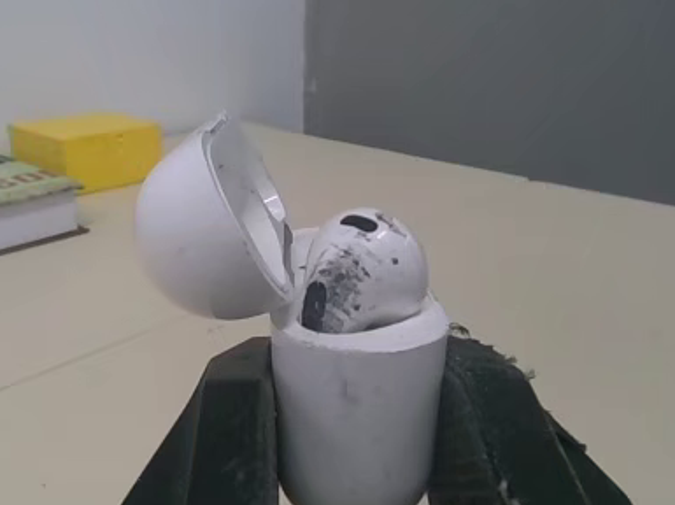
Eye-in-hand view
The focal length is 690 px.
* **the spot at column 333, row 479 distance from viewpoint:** 8 centimetres
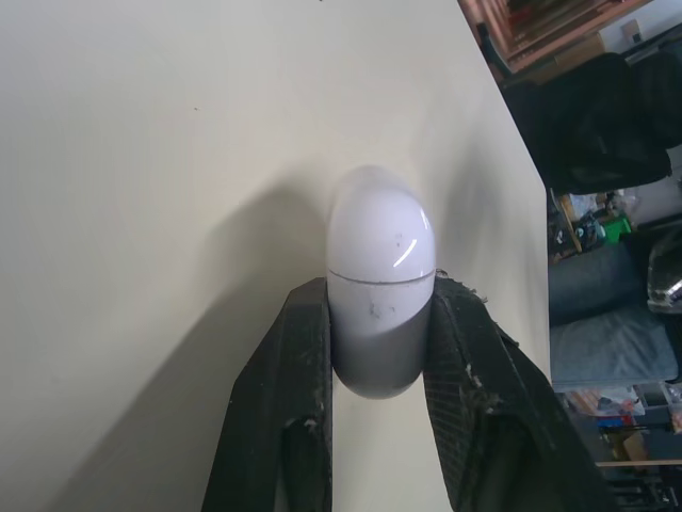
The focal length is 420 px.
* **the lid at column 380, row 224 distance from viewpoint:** 7 centimetres
